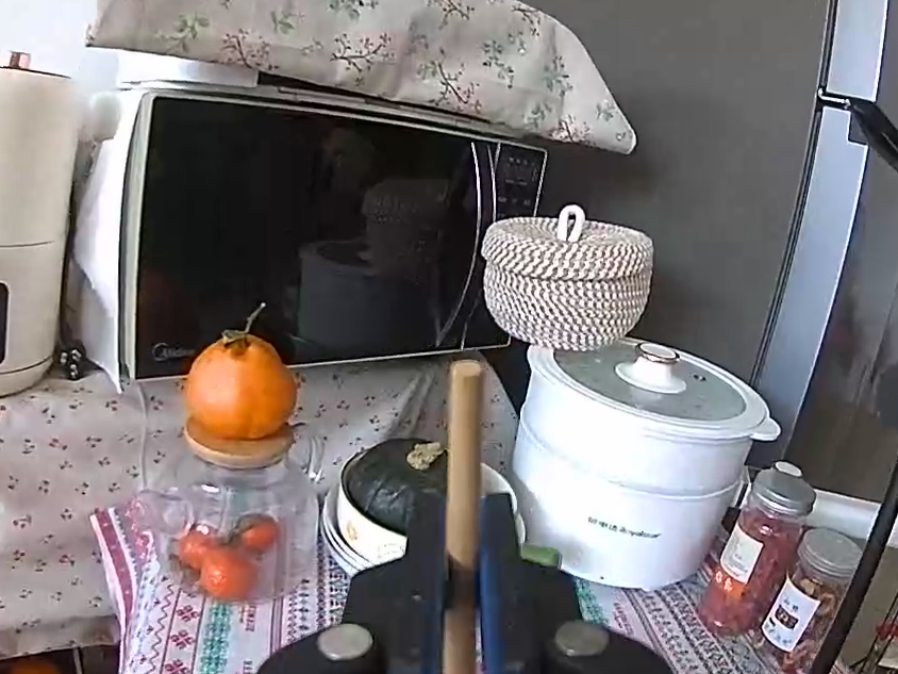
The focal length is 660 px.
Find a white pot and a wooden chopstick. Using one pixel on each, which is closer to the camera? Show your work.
White pot: pixel (633, 434), depth ≈ 50.2 cm
Wooden chopstick: pixel (467, 526), depth ≈ 11.3 cm
Depths: 11.3 < 50.2
Answer: wooden chopstick
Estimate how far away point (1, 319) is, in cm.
46.1
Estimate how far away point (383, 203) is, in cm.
61.6
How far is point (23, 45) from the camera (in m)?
0.578
